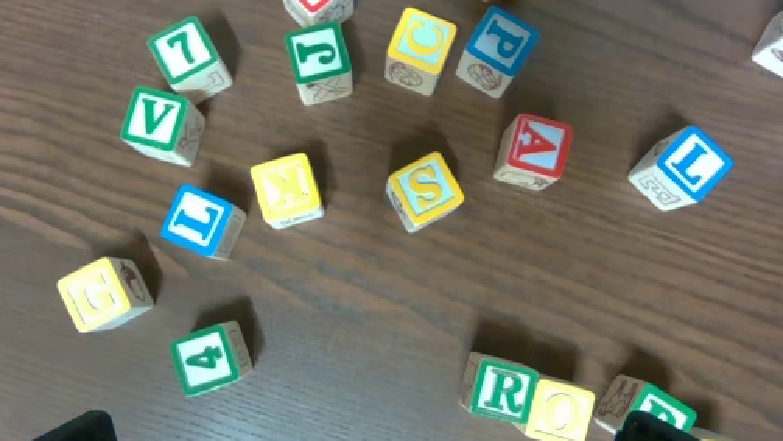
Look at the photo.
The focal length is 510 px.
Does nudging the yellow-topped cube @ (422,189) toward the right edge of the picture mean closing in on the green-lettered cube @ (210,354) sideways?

no

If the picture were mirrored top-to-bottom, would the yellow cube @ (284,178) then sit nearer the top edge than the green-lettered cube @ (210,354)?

no

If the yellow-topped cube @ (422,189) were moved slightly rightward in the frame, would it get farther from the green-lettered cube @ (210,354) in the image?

yes

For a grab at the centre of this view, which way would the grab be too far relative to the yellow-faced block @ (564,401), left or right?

left

